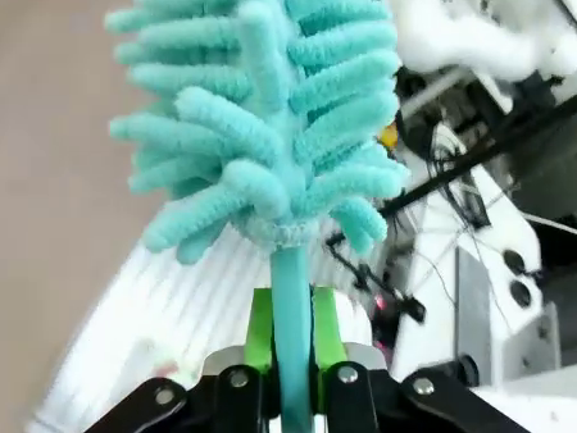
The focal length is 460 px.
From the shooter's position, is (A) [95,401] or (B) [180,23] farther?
(A) [95,401]

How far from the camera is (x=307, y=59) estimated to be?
9.7cm

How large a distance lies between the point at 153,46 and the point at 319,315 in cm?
8.2

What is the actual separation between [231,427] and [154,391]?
2.1 centimetres

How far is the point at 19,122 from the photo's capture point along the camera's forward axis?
524 millimetres

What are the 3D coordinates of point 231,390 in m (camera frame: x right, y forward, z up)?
(-0.013, 0.098, -0.039)

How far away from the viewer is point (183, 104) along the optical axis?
8.7 centimetres

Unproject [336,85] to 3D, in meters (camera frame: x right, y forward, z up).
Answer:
(0.010, 0.097, 0.028)

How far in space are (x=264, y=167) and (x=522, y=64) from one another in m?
1.021

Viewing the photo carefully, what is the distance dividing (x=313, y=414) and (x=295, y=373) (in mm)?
15

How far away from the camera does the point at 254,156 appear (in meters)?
0.096

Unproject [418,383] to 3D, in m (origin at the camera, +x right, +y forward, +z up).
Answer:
(0.029, 0.098, -0.038)

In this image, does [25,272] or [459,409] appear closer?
[459,409]

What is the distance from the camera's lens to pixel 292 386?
115 mm

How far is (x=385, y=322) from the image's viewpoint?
3.023 feet

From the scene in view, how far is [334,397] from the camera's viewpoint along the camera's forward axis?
96 mm

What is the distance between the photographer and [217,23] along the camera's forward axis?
9.2cm

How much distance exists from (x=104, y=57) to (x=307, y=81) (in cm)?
66.3

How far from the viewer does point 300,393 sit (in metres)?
0.116

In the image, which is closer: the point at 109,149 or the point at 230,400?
the point at 230,400
